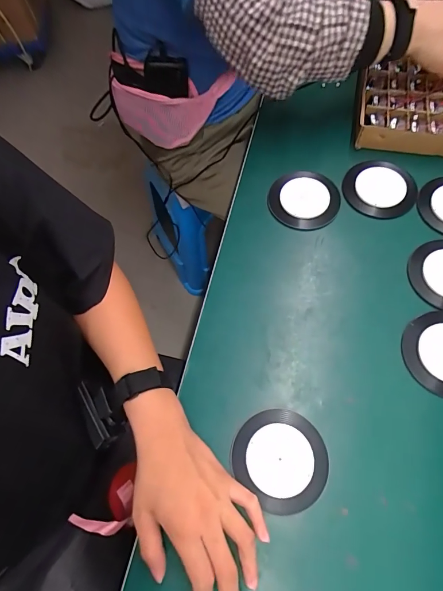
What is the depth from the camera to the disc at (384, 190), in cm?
49.7
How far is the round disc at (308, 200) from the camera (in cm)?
49.8
